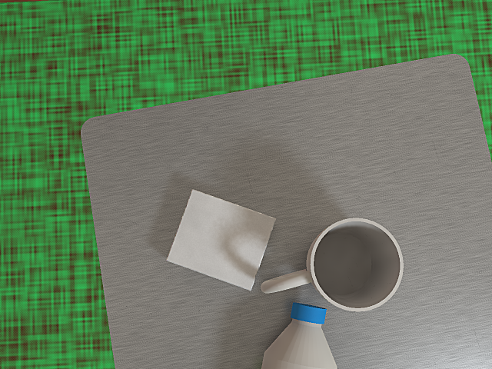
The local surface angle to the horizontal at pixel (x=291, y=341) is 45°.
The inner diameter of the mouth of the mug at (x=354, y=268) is 0.07 metres.
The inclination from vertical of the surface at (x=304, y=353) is 58°.
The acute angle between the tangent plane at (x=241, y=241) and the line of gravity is 90°.
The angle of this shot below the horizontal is 83°.
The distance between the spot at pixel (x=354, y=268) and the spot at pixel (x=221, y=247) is 0.13 metres.
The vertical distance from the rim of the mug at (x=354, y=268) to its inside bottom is 0.09 metres.
